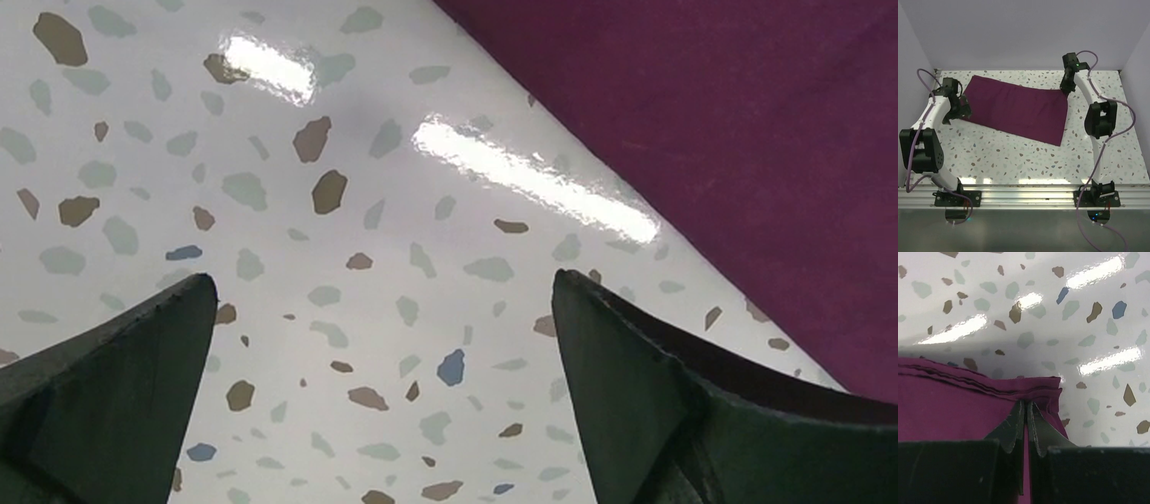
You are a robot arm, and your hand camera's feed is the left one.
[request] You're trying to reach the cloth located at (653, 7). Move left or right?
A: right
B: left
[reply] A: right
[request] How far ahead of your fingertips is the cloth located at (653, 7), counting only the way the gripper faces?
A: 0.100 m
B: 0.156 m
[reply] A: 0.100 m
